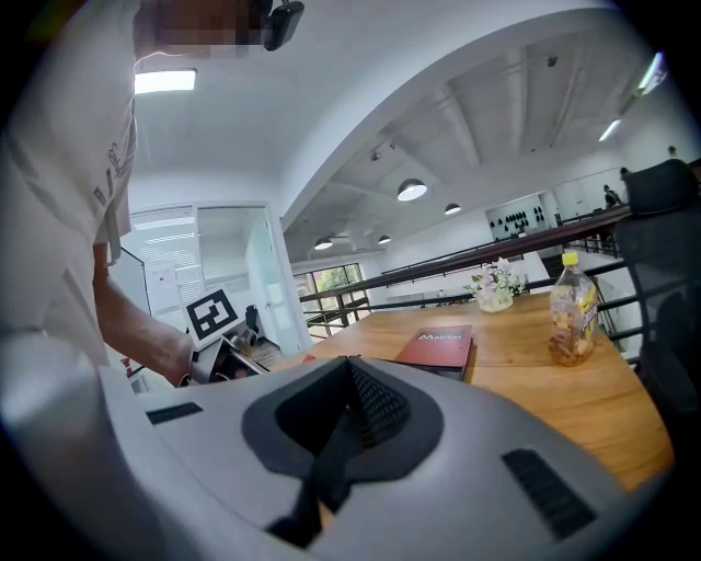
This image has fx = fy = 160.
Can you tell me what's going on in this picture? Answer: A fisheye view past a grey gripper shows a person in a white shirt beside a table with a bottle, flowers and a red item, in a bright room with a railing and hanging lamps.
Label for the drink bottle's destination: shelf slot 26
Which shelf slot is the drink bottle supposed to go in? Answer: Slot 26
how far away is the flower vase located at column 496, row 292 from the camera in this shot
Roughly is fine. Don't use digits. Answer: forty-seven centimetres
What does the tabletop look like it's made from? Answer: Wood
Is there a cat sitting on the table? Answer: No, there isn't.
